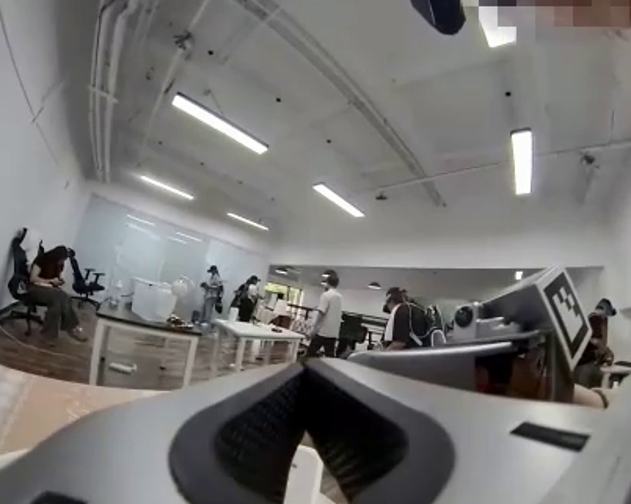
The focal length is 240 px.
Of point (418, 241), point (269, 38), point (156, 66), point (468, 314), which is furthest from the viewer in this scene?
point (418, 241)

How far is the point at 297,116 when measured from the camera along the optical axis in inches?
115.45

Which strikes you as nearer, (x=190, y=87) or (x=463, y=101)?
(x=463, y=101)

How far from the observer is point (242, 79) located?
7.818ft

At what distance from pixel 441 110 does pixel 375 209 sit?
292.8 cm

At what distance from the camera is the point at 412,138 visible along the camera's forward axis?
9.151ft

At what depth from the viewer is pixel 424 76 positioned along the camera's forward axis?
6.154ft

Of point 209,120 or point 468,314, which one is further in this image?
point 209,120

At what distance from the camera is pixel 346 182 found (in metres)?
4.452

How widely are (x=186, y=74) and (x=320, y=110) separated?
5.965 feet

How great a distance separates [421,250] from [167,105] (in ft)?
16.519

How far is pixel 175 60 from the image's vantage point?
4.956ft

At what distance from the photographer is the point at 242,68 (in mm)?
2225

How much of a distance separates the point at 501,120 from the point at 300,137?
2.696 meters

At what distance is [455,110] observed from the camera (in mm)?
2184

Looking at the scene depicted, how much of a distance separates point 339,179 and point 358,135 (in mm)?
1306

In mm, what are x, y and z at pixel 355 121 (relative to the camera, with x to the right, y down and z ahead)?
(538, -1713, 2849)

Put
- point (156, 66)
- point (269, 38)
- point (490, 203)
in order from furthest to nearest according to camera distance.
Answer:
1. point (490, 203)
2. point (156, 66)
3. point (269, 38)

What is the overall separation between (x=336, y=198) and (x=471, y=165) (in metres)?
2.079

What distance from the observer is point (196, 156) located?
425.3 cm

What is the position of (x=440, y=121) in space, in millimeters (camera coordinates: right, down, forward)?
(1486, -1524, 2401)

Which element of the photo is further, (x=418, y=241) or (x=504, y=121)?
(x=418, y=241)

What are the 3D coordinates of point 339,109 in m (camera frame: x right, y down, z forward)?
(0.318, -1.793, 2.681)
